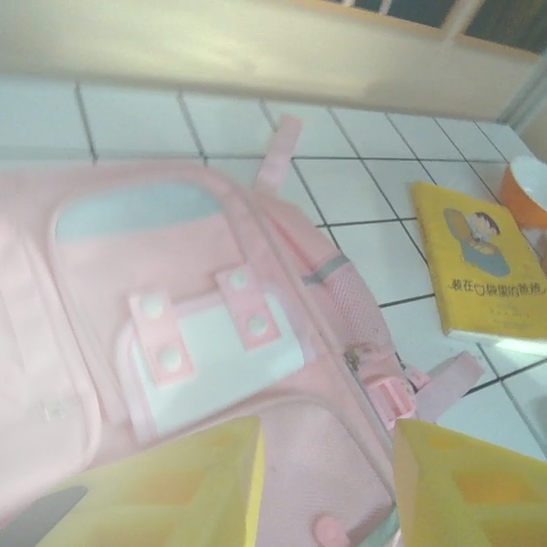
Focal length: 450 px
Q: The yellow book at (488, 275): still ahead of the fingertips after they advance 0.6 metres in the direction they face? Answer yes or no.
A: No
